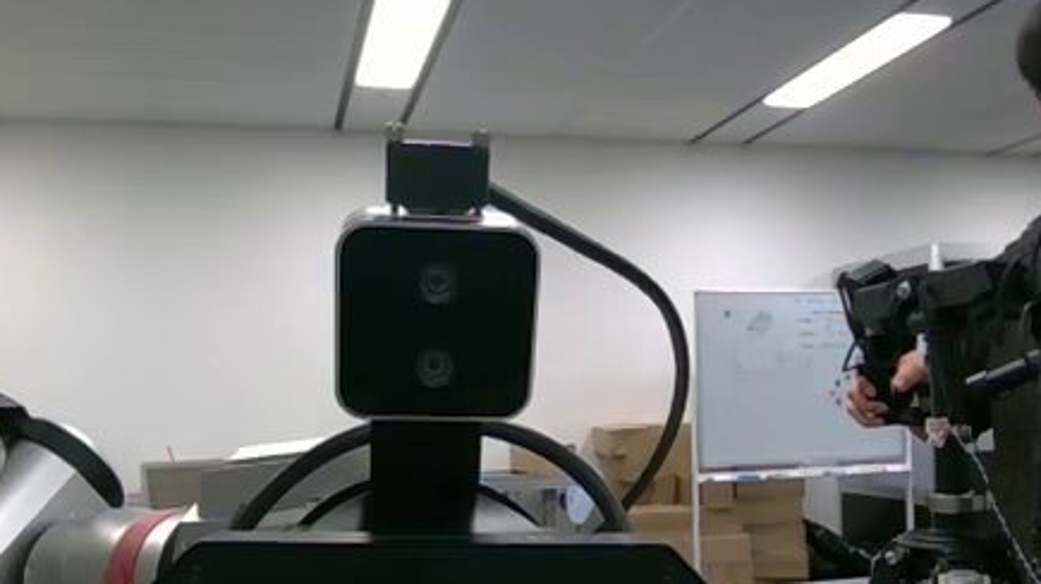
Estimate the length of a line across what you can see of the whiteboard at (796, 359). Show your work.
Physical span ≈ 92.4 cm
Endpoints: (794, 294), (801, 466)
Span in pixels = √((801 - 794)² + (466 - 294)²) = 172 px
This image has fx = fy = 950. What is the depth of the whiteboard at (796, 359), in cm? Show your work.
Depth = focal length × physical span / span in pixels = 950 × 92.4 / 172 = 510.3 cm
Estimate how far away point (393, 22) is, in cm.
433.9
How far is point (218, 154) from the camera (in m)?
5.453
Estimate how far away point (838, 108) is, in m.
5.764
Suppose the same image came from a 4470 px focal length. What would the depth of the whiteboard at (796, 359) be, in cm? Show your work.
Depth = focal length × physical span / span in pixels = 4470 × 92.4 / 172 = 2401.3 cm
